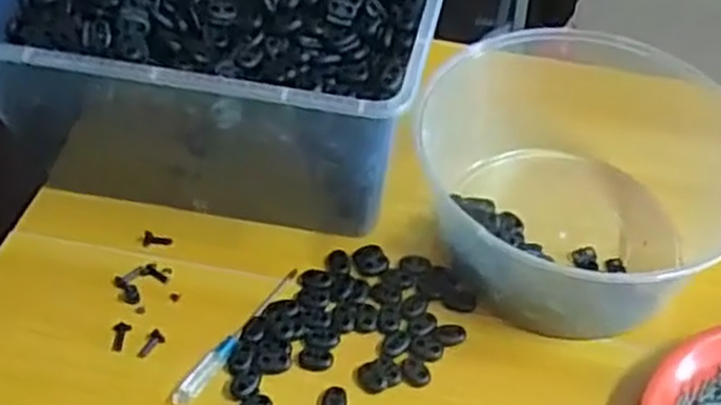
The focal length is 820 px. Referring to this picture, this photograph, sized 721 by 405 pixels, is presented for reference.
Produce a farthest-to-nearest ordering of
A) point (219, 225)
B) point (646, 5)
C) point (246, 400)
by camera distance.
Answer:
point (646, 5) > point (219, 225) > point (246, 400)

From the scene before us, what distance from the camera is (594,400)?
497 mm

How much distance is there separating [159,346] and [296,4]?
0.825 feet

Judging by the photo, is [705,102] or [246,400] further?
[705,102]

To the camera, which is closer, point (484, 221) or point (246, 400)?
point (246, 400)

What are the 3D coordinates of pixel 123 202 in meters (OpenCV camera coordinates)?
(-0.169, 0.001, 0.610)

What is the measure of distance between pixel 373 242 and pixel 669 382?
0.227m

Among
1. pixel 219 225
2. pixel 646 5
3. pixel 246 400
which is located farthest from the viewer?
pixel 646 5

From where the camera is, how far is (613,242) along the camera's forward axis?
590 millimetres

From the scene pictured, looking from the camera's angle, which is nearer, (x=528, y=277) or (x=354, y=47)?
(x=528, y=277)

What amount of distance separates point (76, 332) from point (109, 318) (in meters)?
0.022

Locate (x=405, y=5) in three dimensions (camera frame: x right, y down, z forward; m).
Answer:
(0.033, -0.141, 0.598)

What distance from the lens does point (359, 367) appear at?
513 millimetres

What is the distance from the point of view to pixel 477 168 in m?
0.604

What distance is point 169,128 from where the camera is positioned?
55.8 cm

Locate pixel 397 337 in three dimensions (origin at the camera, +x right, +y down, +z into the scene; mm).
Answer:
(24, 88, 529)

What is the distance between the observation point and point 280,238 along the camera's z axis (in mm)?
596

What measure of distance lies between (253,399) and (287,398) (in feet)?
0.068

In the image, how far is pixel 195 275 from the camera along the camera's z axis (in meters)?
0.573

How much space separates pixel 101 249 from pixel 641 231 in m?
0.386

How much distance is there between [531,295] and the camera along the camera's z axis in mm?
518

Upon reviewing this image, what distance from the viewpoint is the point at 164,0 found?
0.599 metres

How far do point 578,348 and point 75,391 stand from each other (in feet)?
1.032
